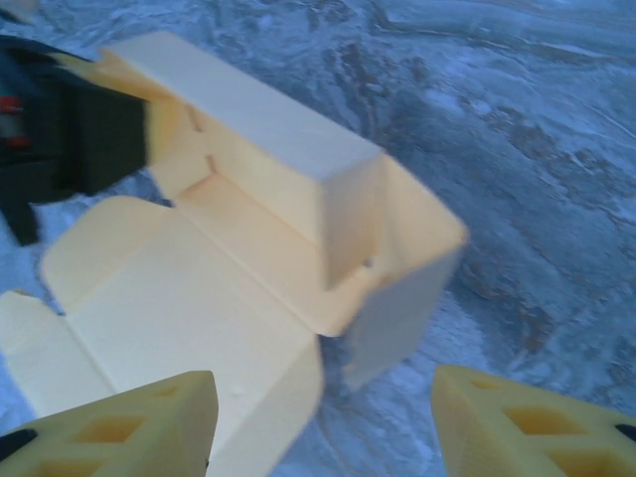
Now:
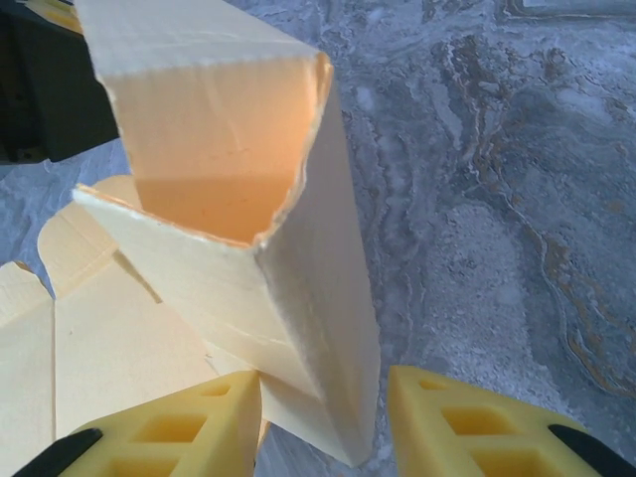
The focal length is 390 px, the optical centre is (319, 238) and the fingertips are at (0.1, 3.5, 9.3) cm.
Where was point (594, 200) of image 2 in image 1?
[460, 170]
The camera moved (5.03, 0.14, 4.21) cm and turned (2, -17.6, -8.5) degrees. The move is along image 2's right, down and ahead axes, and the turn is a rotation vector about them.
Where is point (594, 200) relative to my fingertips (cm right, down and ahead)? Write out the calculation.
Same point in image 1: (460, 170)
Lens distortion: small, but the point shifts too little to triangulate reliably
Estimated depth: about 21.4 cm
Right of the camera: about 15.3 cm
Down from the camera: about -2.2 cm
From the fingertips = (right, down, depth) - fingertips = (15.3, -2.2, 21.4) - (0.1, 3.5, 9.3) = (15.2, -5.7, 12.1) cm
Between the fingers? no
